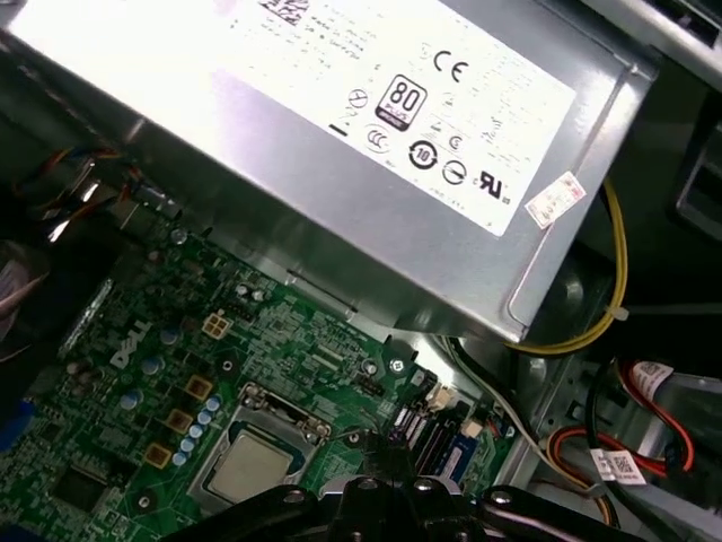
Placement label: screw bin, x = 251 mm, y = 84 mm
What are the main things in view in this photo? A metal box with a white label, a green circuit board, a processor in its socket, memory slots, colored cables and a black gripper are in view.
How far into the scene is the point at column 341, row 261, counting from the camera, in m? Approx. 0.126 meters.
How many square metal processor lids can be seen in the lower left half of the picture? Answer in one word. One
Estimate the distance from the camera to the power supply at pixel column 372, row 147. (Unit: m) Approx. 0.101 meters.
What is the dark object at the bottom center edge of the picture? It is the black gripper of the robot or hand-held tool.
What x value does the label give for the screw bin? The label gives an x value of 251 mm.
